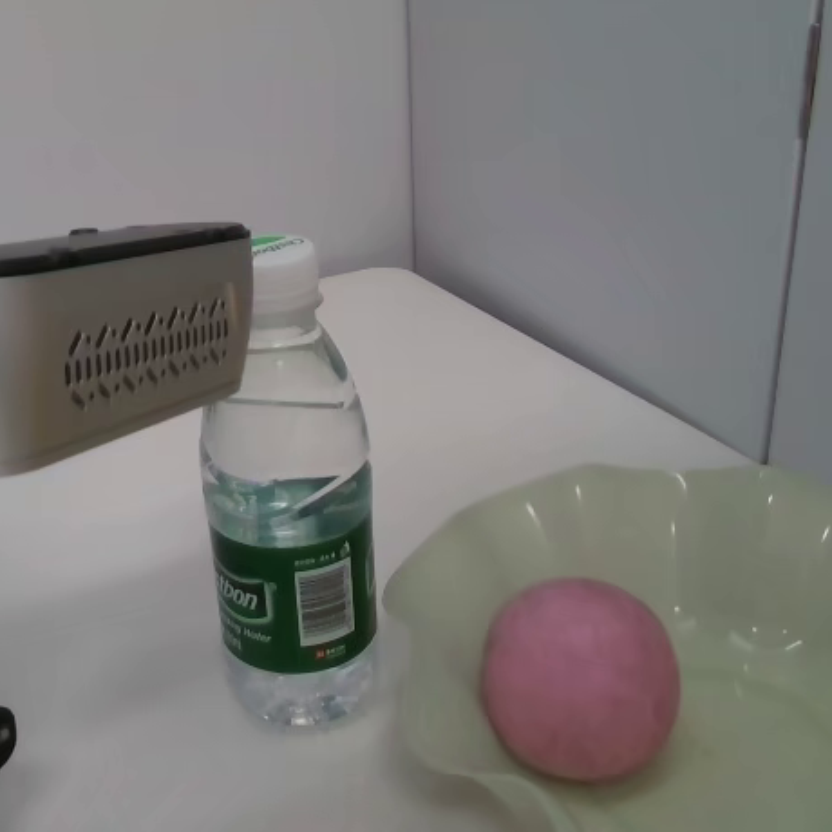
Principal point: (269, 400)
Camera-frame coordinates of the peach (x right, y down, z forward), in centimeters? -> (9.9, 9.0, 35.2)
Please provide the camera-relative position of the bottle as an (x, y, z) triple in centimeters, using the convention x right, y down, z forward. -> (0.7, 4.2, 37.3)
